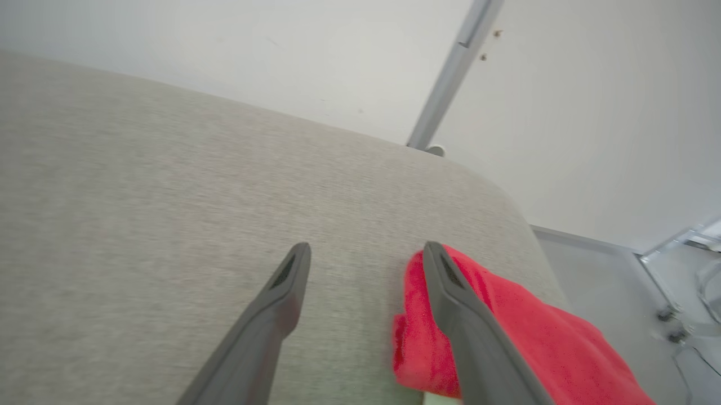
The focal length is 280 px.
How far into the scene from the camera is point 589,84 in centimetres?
51.4

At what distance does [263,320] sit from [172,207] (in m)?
0.153

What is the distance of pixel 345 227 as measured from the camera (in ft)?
0.727

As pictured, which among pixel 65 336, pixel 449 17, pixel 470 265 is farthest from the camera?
pixel 449 17

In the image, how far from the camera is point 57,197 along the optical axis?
6.44 inches

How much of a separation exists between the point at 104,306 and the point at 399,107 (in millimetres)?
472

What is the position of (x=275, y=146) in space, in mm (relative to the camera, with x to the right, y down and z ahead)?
(-79, -52, 265)

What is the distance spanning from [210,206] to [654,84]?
2.585ft

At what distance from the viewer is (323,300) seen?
0.576 ft

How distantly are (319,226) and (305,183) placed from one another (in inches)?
1.90

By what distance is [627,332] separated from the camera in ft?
2.233

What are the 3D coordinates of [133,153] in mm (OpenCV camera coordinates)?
(-170, -36, 205)

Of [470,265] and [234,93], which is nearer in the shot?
[470,265]

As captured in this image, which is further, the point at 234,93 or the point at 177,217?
the point at 234,93

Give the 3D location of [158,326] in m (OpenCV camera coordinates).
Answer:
(-0.102, 0.064, 0.138)

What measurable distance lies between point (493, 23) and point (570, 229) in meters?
0.739

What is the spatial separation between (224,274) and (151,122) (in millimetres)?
163

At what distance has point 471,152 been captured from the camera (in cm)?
61.4

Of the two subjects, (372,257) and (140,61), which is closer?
(372,257)

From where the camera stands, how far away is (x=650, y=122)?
583mm

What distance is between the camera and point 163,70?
424 millimetres

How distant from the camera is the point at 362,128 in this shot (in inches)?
20.61

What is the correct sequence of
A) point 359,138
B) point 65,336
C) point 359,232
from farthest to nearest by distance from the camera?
point 359,138, point 359,232, point 65,336
